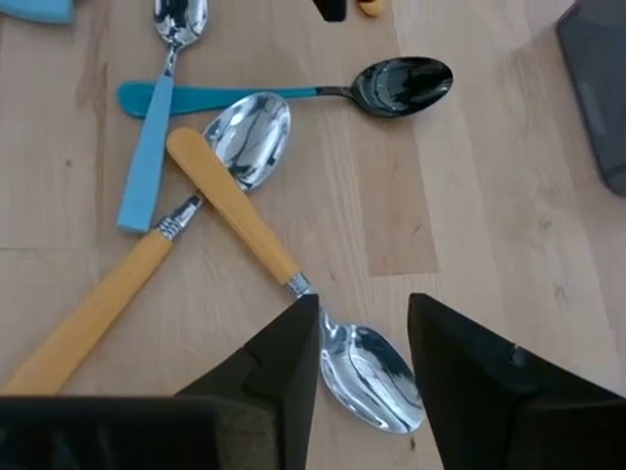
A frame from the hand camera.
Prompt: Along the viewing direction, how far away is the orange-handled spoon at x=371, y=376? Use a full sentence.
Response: Looking through the camera, the orange-handled spoon at x=371, y=376 is about 0.20 m away.

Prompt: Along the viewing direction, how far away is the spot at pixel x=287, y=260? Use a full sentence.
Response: Looking through the camera, the spot at pixel x=287, y=260 is about 0.22 m away.

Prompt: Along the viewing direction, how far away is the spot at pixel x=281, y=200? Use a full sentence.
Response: Looking through the camera, the spot at pixel x=281, y=200 is about 0.24 m away.

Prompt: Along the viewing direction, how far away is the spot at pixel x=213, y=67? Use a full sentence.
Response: Looking through the camera, the spot at pixel x=213, y=67 is about 0.25 m away.

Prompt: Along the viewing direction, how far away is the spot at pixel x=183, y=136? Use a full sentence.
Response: Looking through the camera, the spot at pixel x=183, y=136 is about 0.22 m away.

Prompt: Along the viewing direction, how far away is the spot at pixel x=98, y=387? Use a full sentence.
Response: Looking through the camera, the spot at pixel x=98, y=387 is about 0.18 m away.

